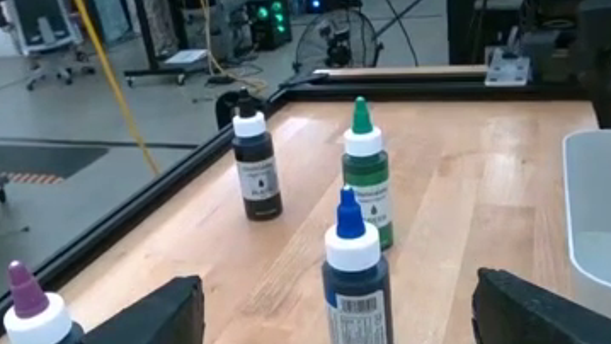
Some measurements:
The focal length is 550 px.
To face the purple-tipped bottle at pixel (x=43, y=331) head-on, the arm should shift in its camera frame down.
The left/right displacement of the purple-tipped bottle at pixel (x=43, y=331) relative to the tool tip is 12 cm to the left.
The separation between the fingertips and the blue bottle at pixel (x=356, y=266) measures 17 cm.
